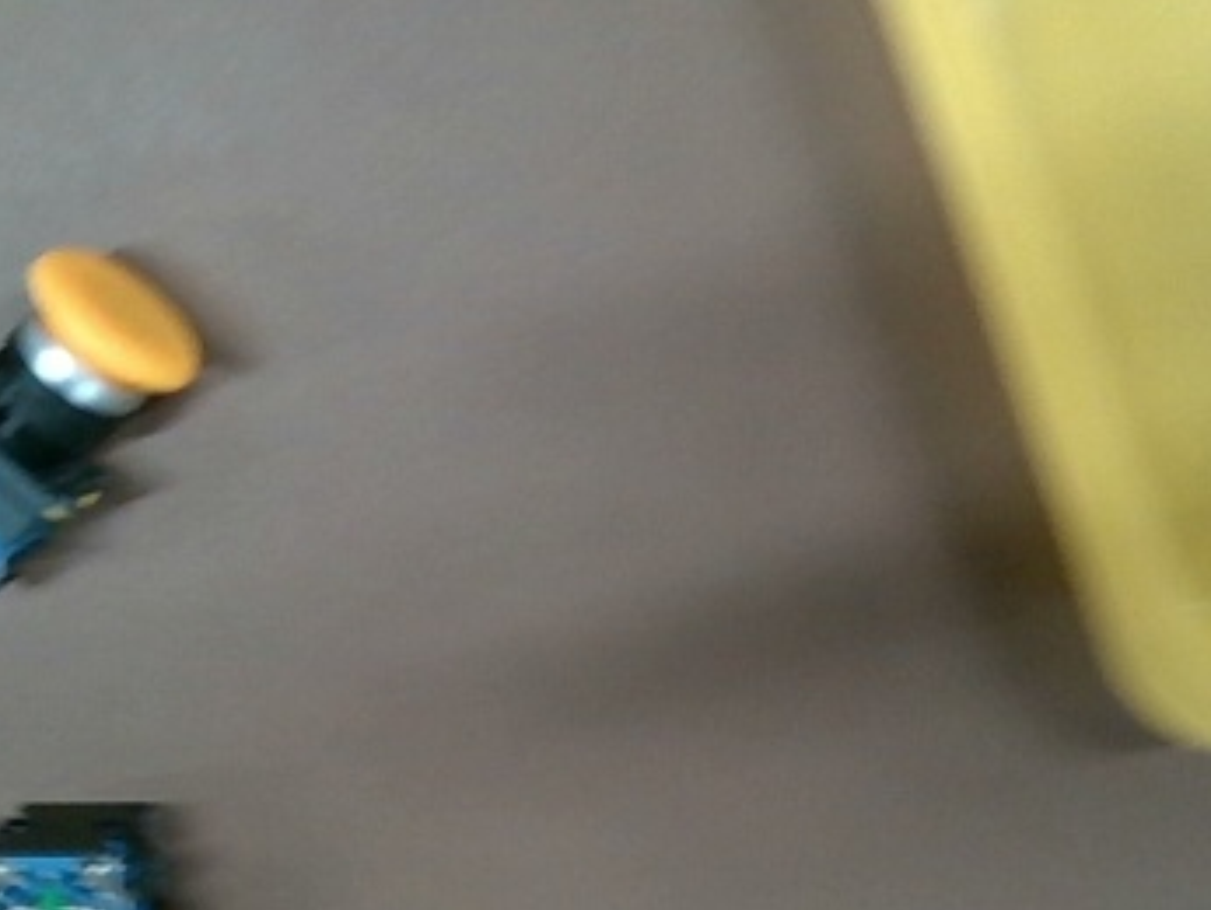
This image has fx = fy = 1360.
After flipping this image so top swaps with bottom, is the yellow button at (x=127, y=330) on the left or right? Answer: Left.
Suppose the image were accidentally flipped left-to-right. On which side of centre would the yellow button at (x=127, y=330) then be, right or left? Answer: Right.
